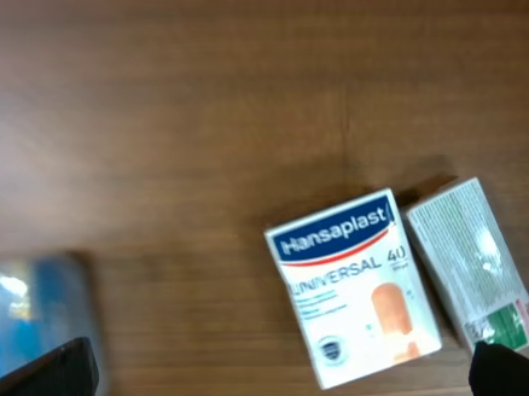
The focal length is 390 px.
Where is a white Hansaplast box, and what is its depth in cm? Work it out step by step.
Location: (341, 252)
Edge pixels: (327, 210), (382, 368)
Apparent size = √((382 - 327)² + (368 - 210)²) = 167 px
Real size ≈ 10.6 cm
Distance from the camera = focal length · real size / apparent size = 390 · 10.6 / 167 = 24.8 cm
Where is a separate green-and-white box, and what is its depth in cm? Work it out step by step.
Location: (459, 242)
Edge pixels: (438, 289), (510, 256)
Apparent size = √((510 - 438)² + (289 - 256)²) = 79 px
Real size ≈ 5.0 cm
Distance from the camera = focal length · real size / apparent size = 390 · 5.0 / 79 = 24.7 cm
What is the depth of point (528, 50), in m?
0.264
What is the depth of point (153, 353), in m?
0.280
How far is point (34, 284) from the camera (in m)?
0.270
